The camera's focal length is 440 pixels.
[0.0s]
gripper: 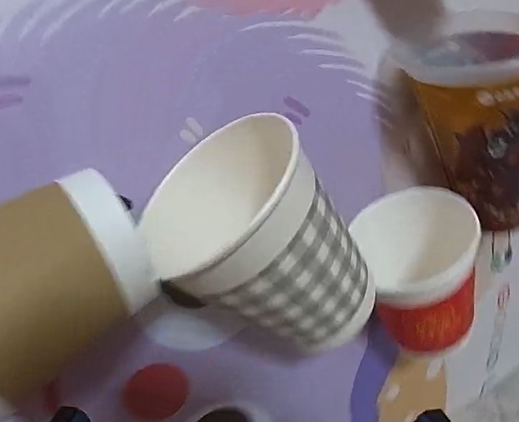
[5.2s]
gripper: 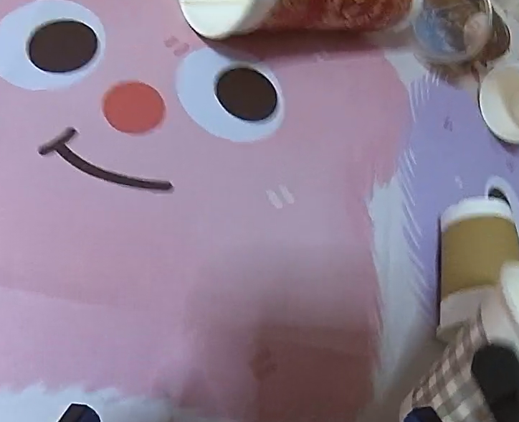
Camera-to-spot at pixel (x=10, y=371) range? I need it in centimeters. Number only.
17.1
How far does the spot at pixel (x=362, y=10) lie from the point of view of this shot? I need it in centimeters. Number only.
29.0
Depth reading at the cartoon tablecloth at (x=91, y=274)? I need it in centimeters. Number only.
20.4
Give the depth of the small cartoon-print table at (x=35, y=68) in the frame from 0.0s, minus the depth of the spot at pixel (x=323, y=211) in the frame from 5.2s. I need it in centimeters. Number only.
-11.7
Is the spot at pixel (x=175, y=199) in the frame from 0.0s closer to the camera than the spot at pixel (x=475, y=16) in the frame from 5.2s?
Yes
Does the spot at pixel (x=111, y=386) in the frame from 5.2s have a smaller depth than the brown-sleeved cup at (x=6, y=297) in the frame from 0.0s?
No
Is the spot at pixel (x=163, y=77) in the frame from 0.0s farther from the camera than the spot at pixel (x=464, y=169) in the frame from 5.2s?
No
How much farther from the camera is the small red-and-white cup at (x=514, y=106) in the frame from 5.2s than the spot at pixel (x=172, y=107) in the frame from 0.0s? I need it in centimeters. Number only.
19.6
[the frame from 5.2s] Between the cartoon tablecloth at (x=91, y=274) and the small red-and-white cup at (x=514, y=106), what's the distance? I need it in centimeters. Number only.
41.7
